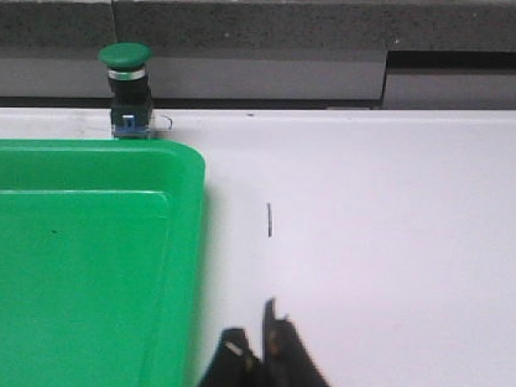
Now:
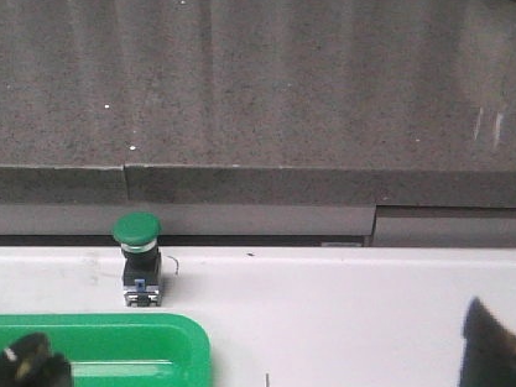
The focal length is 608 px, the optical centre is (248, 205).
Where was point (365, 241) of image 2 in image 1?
[374, 105]
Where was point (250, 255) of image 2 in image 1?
[250, 115]
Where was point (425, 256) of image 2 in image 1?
[440, 115]
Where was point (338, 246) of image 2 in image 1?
[345, 109]
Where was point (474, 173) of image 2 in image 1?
[495, 8]
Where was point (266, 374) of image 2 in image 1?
[268, 203]
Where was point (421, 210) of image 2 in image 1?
[436, 62]
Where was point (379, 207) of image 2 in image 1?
[390, 56]
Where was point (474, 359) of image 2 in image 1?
on the gripper
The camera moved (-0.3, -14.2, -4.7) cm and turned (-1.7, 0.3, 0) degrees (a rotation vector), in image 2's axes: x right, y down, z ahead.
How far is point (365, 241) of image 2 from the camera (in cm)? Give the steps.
Match in image 1: (374, 105)
Lens distortion: small
With the camera's turn undone = (374, 105) rotated by (1.7, -0.3, 0) degrees = (371, 86)
Shift in y = 86 - 241 = -155 px
Pixels from centre = 86 - 205 = -119 px
Depth = (focal length · move down - pixels from centre · move ahead) / shift = (608 · (-14.2) - (-119) · (-4.7)) / (-155) = (-8633.6 - 559.3) / (-155) = -9192.9 / (-155) = 59.3 cm
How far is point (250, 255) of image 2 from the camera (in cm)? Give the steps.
Match in image 1: (250, 115)
Lens distortion: small
With the camera's turn undone = (250, 115) rotated by (1.7, -0.3, 0) degrees = (247, 96)
Shift in y = 96 - 255 = -159 px
Pixels from centre = 96 - 205 = -109 px
Depth = (focal length · move down - pixels from centre · move ahead) / shift = (608 · (-14.2) - (-109) · (-4.7)) / (-159) = (-8633.6 - 512.3) / (-159) = -9145.9 / (-159) = 57.5 cm
